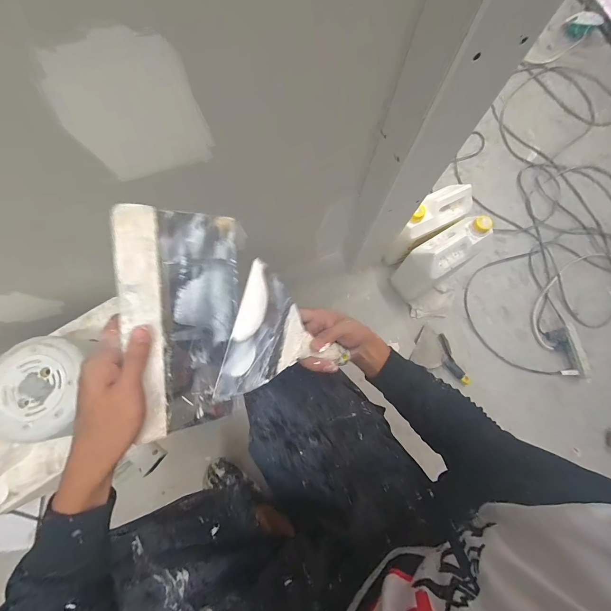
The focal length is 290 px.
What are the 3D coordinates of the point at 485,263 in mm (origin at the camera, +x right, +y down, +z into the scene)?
(558, -130, 913)

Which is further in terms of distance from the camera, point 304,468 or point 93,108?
point 304,468

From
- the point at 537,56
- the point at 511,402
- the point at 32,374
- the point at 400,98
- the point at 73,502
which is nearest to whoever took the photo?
the point at 73,502

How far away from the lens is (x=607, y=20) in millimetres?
1069

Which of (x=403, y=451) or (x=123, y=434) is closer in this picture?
(x=123, y=434)

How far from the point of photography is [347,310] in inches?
34.44

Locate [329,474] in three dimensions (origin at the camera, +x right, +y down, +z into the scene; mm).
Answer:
(35, 248, 431)

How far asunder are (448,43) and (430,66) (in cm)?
3.2

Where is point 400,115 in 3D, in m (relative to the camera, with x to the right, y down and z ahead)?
(0.133, -0.265, 0.409)

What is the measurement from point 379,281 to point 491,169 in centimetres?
60.5

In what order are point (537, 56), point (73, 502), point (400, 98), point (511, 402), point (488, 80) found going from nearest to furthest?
1. point (73, 502)
2. point (488, 80)
3. point (400, 98)
4. point (511, 402)
5. point (537, 56)

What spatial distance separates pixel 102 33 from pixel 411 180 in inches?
16.83

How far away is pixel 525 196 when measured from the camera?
3.246ft

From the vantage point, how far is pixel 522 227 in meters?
0.970

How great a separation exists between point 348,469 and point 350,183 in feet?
1.736

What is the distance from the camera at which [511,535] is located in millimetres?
237

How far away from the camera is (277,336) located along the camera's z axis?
35.0 centimetres

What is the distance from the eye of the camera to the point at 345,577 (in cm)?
40.4

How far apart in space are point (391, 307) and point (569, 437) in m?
0.596

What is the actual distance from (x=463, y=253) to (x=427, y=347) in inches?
11.16

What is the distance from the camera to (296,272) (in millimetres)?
814

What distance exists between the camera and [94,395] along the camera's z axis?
10.40 inches

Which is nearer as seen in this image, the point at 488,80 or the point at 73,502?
the point at 73,502
